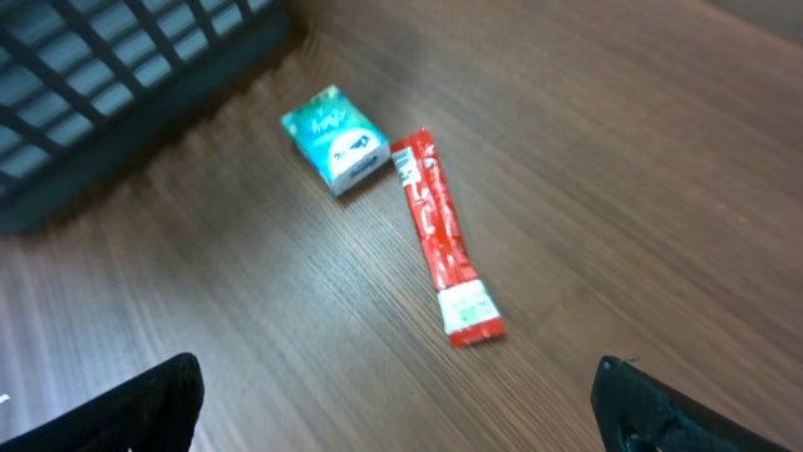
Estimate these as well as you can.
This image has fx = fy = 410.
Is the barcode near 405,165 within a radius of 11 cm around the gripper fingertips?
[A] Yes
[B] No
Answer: [B]
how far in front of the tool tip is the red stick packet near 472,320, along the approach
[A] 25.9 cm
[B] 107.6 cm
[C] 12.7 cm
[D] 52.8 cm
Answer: [C]
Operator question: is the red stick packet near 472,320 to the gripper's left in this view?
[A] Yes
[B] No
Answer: [B]
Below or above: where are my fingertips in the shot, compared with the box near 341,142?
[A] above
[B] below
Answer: [B]
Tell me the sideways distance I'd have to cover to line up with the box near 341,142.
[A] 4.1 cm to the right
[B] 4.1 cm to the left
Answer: [B]
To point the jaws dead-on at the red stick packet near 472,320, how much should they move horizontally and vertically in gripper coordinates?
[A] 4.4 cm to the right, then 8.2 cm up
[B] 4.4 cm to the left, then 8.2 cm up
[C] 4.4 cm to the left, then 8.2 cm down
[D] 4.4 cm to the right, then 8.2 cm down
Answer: [D]
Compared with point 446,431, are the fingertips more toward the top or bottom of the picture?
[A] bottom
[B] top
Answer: [B]
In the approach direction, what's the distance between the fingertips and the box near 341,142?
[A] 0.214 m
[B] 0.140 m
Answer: [A]
